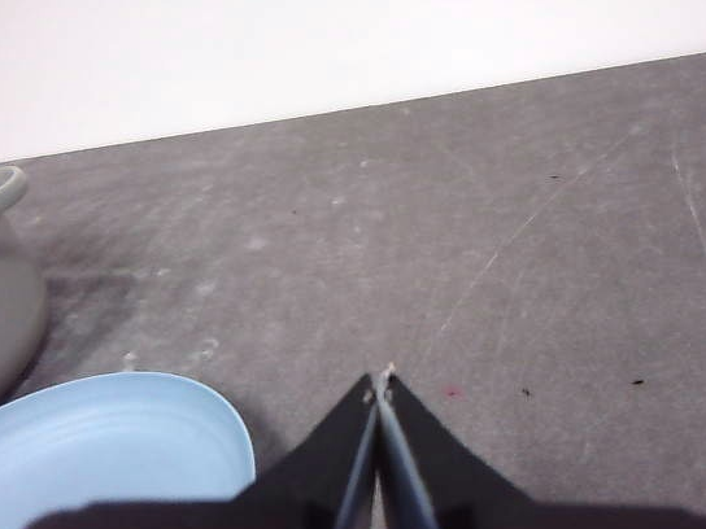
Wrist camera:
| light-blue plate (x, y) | [90, 466] |
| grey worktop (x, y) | [499, 213] |
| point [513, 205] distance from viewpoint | 17.6 in. |
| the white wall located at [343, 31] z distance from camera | 27.5 in. |
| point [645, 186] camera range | 17.0 in. |
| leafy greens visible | Nope. |
